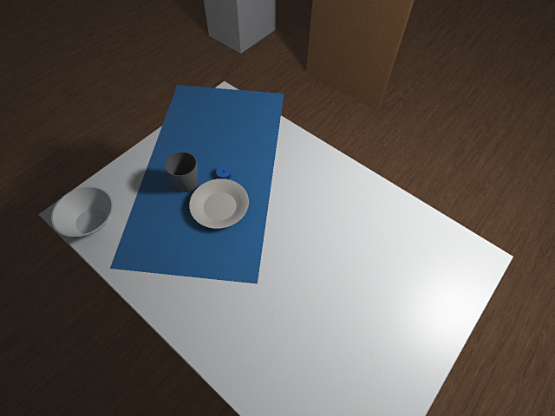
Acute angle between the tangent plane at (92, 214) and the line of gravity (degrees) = 90
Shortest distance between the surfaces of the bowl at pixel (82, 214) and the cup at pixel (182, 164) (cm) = 15.6
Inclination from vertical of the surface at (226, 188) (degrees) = 62
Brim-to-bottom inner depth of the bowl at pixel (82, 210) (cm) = 5.2
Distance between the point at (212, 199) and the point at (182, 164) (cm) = 13.3
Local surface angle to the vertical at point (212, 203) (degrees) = 90
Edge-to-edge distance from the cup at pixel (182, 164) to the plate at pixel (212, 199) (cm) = 1.3
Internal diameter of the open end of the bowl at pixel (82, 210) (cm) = 14.3
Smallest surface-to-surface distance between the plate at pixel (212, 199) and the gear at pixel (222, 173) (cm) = 0.9
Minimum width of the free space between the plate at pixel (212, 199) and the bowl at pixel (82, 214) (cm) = 19.1
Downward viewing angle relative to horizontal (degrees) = 58
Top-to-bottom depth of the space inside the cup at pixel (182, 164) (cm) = 8.3
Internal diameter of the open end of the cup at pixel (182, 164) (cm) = 7.9
